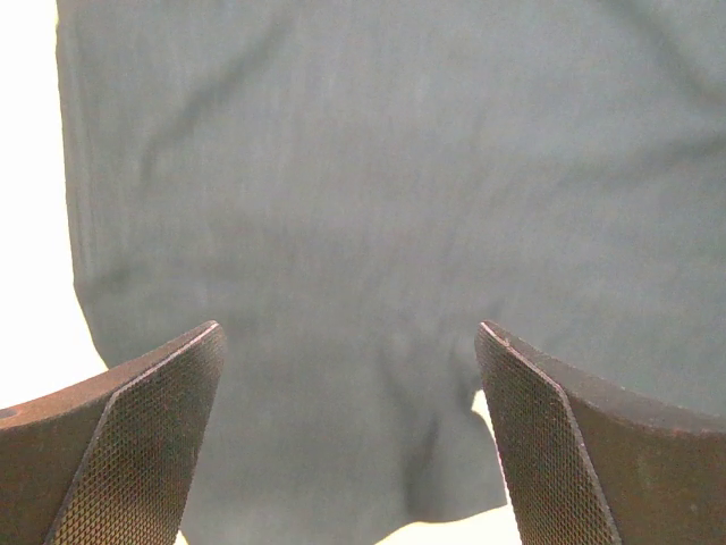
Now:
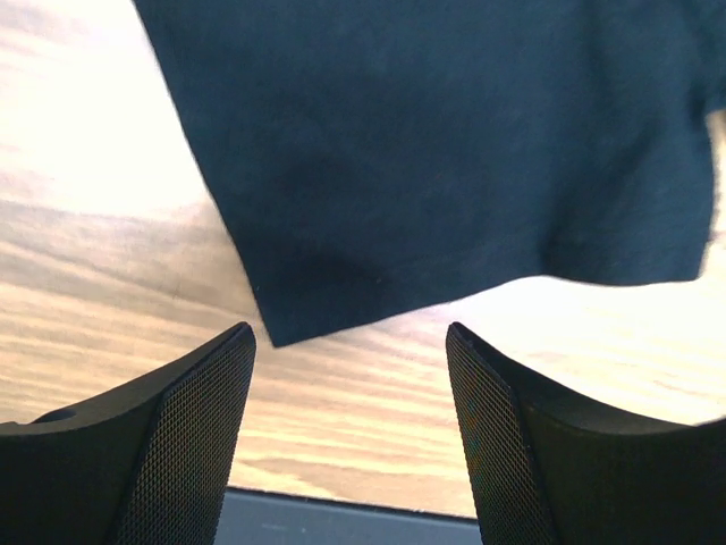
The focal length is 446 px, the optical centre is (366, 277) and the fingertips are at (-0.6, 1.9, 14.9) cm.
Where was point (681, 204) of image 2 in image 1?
[473, 457]
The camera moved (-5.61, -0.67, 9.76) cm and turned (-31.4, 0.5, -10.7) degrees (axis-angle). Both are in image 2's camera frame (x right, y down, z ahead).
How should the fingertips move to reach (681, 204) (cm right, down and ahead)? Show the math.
Match in image 1: (473, 457)
Lens distortion: small
Corrected for the turn = (473, 457) rotated by (31.4, -0.5, 10.7) degrees = (451, 219)
Shift in x = 451 - 681 = -230 px
Pixels from centre = 451 - 366 = 85 px
Depth = (focal length · move right - pixels from centre · move ahead) / shift = (446 · (-5.61) - 85 · 9.76) / (-230) = (-2502.06 - 829.6) / (-230) = -3331.66 / (-230) = 14.5 cm
Right of the camera ≈ 10.4 cm
Down from the camera ≈ -2.4 cm
Offset = (right, down, depth) - fingertips = (10.4, -2.4, 14.5) - (-0.6, 1.9, 14.9) = (11.0, -4.3, -0.4) cm
Would the fingertips close on that exact spot? no
